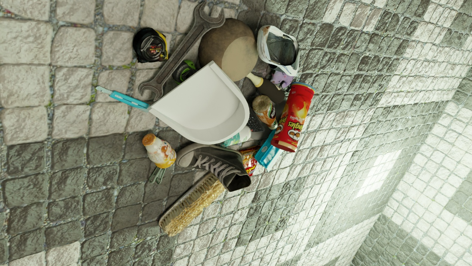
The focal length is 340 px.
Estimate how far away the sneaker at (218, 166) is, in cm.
99.4
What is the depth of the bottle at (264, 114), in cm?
106.4
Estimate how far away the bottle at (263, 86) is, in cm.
99.8
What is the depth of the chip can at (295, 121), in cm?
109.6
